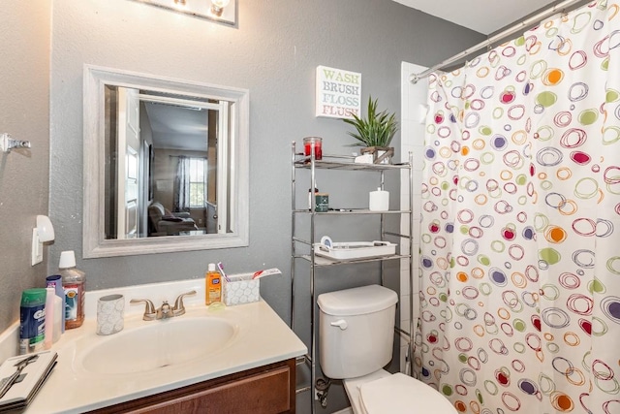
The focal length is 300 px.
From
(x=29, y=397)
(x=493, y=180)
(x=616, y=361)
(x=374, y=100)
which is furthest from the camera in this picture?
(x=374, y=100)

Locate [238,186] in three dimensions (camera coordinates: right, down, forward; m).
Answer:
(-0.32, -0.09, 1.33)

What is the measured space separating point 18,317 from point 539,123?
193cm

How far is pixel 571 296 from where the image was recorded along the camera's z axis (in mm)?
1110

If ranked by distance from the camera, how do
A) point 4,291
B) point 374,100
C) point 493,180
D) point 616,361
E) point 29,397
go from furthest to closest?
1. point 374,100
2. point 493,180
3. point 616,361
4. point 4,291
5. point 29,397

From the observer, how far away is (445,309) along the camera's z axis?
1.66 metres

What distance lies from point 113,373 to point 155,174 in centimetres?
71

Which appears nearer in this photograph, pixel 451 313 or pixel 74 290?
pixel 74 290

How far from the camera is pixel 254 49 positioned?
1358 mm

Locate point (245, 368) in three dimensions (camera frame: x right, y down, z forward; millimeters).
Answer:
(-180, 452, 829)

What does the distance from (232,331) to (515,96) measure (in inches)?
60.3

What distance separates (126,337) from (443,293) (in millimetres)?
1520

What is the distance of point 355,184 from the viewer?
1.64 m

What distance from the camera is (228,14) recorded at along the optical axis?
1.30 metres

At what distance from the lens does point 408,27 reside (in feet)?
5.88

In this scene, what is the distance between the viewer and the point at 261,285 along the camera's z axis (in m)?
1.41

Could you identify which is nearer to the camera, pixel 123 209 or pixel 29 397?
pixel 29 397

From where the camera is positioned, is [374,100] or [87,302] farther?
[374,100]

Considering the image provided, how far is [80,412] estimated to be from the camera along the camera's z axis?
0.66m

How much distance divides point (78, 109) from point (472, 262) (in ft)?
5.92

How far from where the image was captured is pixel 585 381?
1.07 meters

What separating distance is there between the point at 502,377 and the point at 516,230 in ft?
2.24

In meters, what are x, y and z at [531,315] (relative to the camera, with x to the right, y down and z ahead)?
(0.94, 0.46, 1.26)
